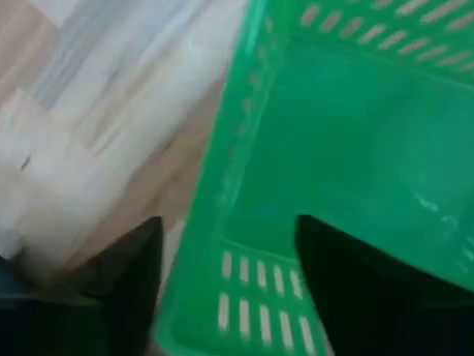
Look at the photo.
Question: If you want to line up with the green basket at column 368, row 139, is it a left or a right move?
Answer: Right

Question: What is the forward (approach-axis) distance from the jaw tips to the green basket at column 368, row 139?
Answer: 3.3 centimetres

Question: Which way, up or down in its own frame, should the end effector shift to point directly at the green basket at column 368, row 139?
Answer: Up

